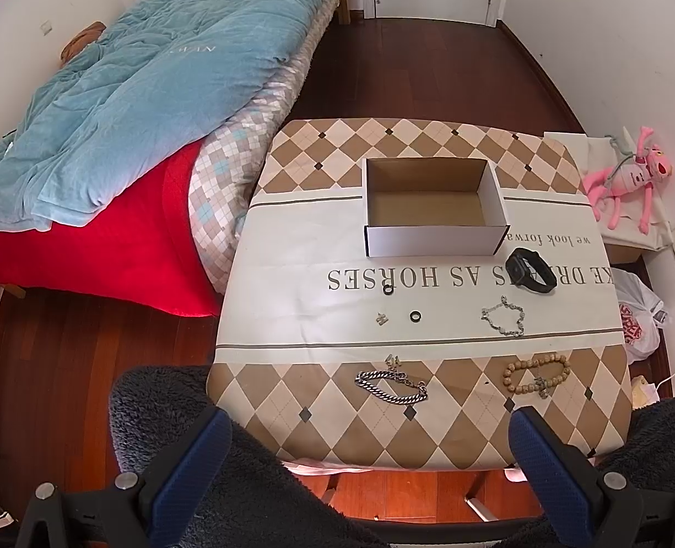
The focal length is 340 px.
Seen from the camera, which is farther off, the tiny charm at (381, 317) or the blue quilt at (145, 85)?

The blue quilt, by depth.

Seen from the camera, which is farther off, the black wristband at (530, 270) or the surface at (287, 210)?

The surface at (287, 210), by depth.

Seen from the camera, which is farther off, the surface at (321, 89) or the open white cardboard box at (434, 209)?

The surface at (321, 89), by depth.

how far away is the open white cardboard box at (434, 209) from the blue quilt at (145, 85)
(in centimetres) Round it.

The distance is about 56 centimetres.

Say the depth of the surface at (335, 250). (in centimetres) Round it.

47 centimetres or so.

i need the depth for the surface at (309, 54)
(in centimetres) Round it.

Somewhere near 84 centimetres.

